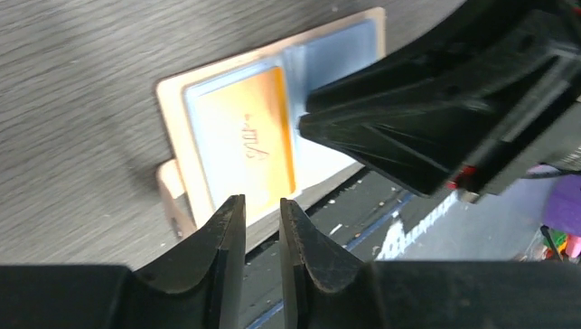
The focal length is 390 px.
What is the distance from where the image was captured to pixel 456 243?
0.502 metres

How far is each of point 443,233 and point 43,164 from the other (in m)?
0.419

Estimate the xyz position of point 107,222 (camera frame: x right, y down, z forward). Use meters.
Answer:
(-0.090, 0.029, 0.188)

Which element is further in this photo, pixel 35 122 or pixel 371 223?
pixel 371 223

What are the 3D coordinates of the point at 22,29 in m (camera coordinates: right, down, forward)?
(-0.099, -0.050, 0.136)

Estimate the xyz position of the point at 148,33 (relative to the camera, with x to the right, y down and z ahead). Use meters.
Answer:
(-0.062, -0.058, 0.167)

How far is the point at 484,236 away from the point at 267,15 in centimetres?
49.3

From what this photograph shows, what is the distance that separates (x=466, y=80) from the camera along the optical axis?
166 millimetres

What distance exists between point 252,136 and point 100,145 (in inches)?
3.17

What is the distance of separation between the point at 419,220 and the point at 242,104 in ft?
0.886

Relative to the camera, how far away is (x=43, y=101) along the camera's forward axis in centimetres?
15.0

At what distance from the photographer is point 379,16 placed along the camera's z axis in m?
0.256

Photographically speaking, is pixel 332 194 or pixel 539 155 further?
pixel 332 194

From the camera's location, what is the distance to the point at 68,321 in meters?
0.030

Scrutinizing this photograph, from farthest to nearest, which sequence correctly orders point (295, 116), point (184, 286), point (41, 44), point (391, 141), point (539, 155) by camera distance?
point (295, 116) > point (391, 141) > point (539, 155) > point (41, 44) > point (184, 286)

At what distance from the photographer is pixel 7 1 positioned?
0.428 feet

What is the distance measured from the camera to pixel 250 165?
0.228 metres

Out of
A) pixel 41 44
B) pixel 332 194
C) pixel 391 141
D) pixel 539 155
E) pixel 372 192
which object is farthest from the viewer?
pixel 372 192

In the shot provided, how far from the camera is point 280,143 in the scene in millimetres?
235

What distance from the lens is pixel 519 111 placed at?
6.37 inches

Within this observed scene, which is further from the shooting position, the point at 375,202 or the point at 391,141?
the point at 375,202

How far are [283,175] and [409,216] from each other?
18.9 centimetres

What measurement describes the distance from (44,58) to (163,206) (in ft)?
0.302
